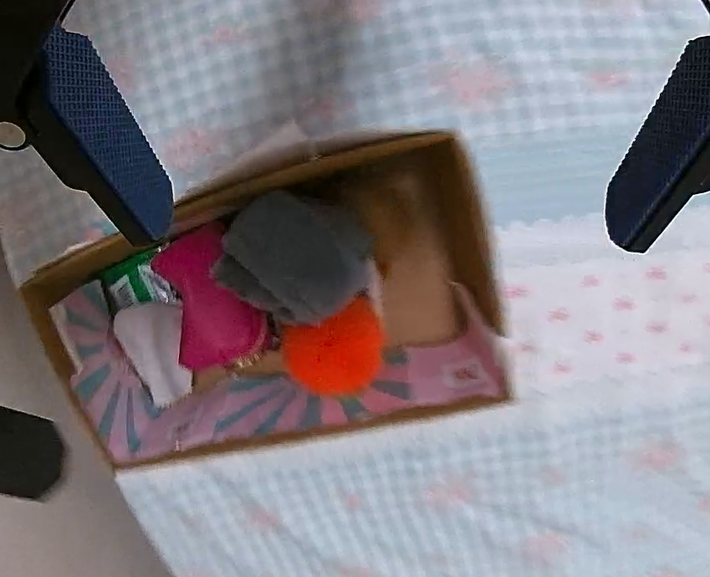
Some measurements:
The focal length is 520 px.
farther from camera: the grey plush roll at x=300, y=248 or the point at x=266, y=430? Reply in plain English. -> The point at x=266, y=430 is further away.
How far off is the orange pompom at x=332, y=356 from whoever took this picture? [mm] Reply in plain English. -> The depth is 341 mm.
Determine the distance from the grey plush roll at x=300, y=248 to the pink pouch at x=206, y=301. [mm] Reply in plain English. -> I'd say 93 mm.
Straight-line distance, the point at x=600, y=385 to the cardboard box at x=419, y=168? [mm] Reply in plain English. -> 244 mm or so.
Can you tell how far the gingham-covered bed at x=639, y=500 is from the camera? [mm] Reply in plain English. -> Somewhere near 430 mm.
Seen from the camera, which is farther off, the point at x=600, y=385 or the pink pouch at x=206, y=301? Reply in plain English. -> Probably the point at x=600, y=385.
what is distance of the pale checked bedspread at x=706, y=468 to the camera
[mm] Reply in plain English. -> It's roughly 415 mm from the lens.
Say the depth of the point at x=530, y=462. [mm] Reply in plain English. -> Close to 438 mm.
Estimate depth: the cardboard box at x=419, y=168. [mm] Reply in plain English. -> 372 mm or so.
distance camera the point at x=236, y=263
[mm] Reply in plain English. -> The camera is 323 mm from the point at x=236, y=263.
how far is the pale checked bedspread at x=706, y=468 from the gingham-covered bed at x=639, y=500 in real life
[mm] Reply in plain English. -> Somewhere around 82 mm.
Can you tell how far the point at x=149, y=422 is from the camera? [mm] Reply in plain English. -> Roughly 408 mm from the viewpoint.
